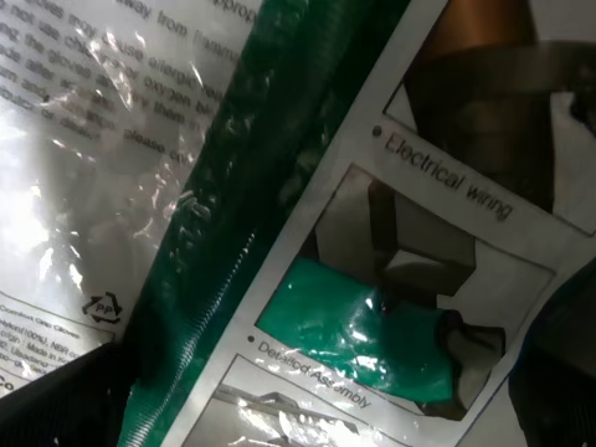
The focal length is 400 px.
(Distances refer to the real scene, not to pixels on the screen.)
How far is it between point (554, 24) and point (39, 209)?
0.345 feet

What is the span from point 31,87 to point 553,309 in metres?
0.115

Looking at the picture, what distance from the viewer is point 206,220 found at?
0.271ft

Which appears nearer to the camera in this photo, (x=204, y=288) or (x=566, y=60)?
(x=566, y=60)

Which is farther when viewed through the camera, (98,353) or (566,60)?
(98,353)

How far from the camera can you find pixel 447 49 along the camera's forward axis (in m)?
0.068

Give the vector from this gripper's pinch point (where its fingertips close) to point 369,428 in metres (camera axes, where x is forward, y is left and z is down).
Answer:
(0.002, -0.014, 0.016)

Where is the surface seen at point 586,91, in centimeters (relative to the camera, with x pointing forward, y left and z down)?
(6.8, -5.1, -2.3)

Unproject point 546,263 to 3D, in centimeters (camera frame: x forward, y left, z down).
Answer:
(7.9, -5.1, 0.8)

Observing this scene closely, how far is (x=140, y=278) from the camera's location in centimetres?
8.9

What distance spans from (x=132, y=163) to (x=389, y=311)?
0.061 meters

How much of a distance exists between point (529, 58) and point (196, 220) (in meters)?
0.068

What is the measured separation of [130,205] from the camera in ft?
0.279

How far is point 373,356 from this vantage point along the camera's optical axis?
0.089 m

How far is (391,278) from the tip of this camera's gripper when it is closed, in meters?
0.030

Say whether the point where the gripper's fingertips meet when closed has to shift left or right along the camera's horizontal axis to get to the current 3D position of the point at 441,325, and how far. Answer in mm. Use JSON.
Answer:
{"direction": "right", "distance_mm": 27}

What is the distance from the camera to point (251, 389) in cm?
9.7

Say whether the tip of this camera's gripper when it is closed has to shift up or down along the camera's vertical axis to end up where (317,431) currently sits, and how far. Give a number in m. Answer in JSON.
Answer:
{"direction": "down", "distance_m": 0.017}

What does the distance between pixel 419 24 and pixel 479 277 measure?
5.0cm

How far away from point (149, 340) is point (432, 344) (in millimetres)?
64

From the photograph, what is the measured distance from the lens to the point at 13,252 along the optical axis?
9.1 centimetres

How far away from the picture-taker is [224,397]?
3.84 inches

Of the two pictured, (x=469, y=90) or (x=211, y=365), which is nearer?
(x=469, y=90)

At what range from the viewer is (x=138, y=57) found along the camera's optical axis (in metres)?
0.075

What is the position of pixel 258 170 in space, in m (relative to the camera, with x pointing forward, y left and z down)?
(0.078, 0.007, -0.010)
